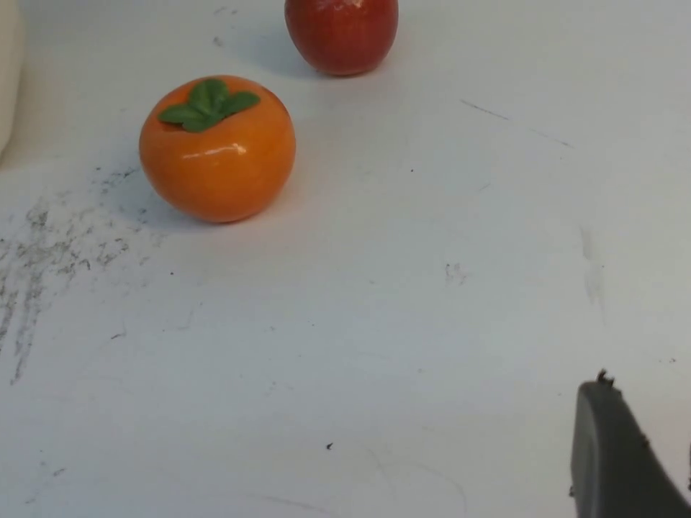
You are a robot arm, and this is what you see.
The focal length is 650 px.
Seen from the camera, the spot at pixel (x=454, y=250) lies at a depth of 33 centimetres.
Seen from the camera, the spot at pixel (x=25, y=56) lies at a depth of 62 centimetres.
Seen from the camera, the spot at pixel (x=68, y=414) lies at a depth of 30 centimetres.
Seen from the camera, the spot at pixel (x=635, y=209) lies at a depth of 33 centimetres.
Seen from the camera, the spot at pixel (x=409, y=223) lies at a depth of 35 centimetres.
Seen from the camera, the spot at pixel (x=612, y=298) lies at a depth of 29 centimetres.
